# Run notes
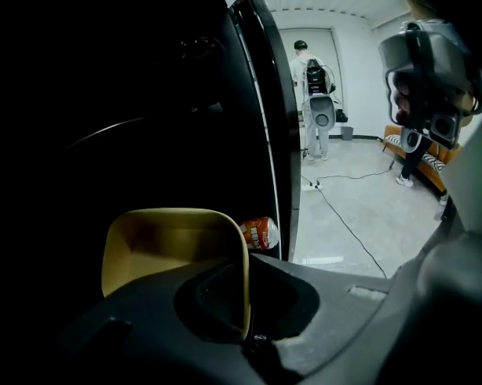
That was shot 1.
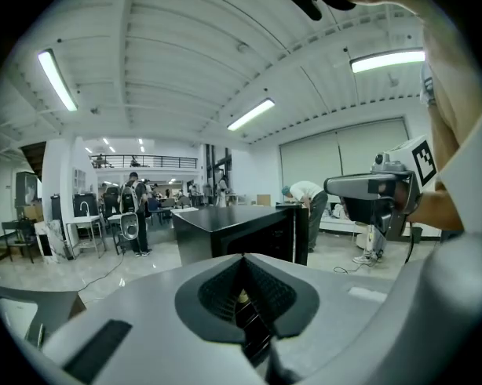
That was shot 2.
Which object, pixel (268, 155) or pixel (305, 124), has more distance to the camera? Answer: pixel (268, 155)
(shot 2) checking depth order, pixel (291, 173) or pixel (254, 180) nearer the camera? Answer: pixel (291, 173)
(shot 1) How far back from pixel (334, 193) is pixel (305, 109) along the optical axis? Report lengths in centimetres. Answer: 20.8 cm
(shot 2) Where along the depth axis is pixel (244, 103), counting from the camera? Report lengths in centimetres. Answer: 208.5 cm
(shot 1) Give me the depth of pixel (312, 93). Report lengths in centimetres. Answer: 111.8 cm
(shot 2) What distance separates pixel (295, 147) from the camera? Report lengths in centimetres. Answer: 325.0 cm
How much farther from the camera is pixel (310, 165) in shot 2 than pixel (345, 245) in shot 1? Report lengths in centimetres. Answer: 232.3 cm
